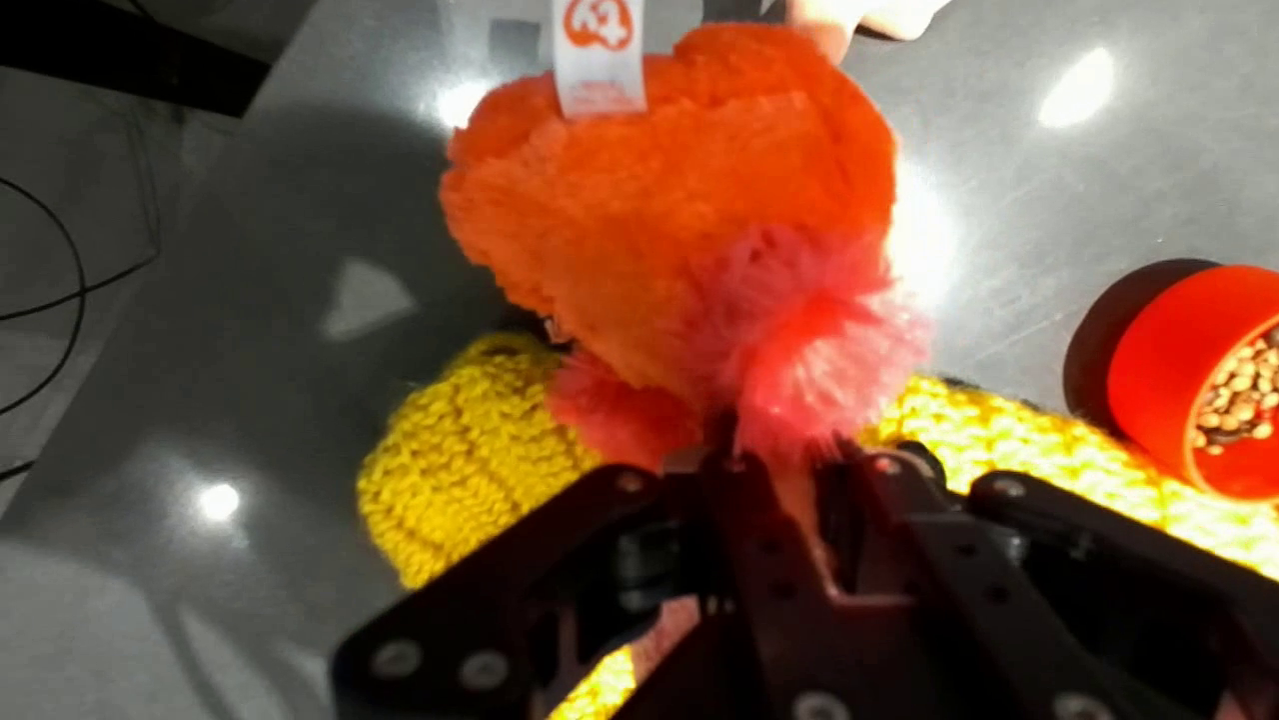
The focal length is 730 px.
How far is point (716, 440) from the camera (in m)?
0.13
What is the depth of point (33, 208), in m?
1.07
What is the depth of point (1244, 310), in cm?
18.7
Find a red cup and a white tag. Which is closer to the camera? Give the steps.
Red cup: at (1214, 311), depth ≈ 19.2 cm
White tag: at (584, 91), depth ≈ 12.7 cm
Comparison: 12.7 < 19.2
Answer: white tag
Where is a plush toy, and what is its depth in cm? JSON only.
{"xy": [676, 226], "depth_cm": 12.8}
